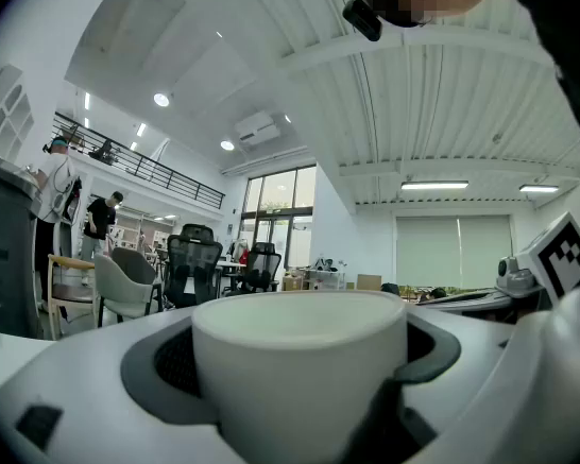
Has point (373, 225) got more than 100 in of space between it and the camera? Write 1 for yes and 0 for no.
1
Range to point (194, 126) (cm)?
523.9
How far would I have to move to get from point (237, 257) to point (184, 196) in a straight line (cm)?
319.9
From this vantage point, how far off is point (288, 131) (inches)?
201.4
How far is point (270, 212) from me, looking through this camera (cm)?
595.5
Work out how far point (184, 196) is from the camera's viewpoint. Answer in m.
5.607
